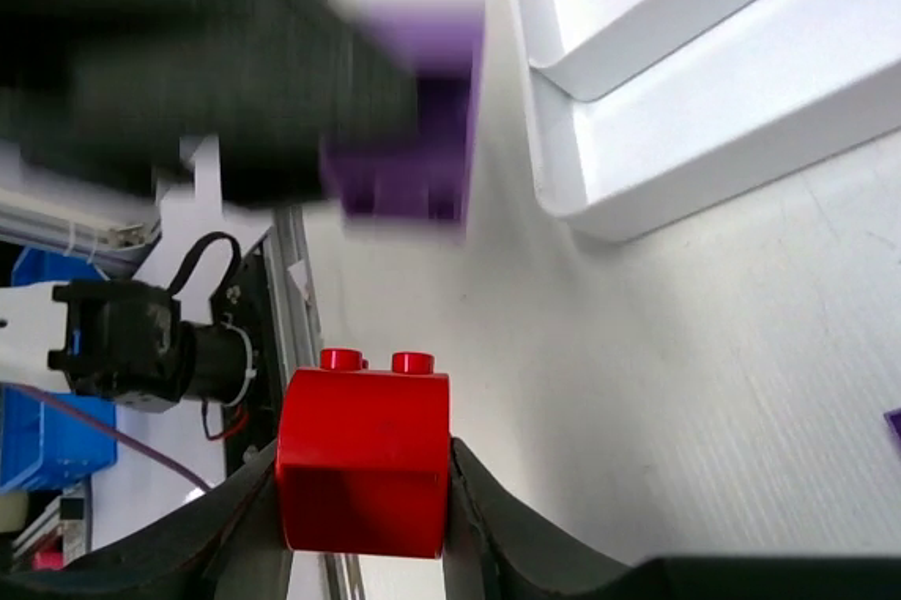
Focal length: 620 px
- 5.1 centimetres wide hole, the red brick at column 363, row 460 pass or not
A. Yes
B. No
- A.
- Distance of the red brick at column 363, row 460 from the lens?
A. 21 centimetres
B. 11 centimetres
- B.
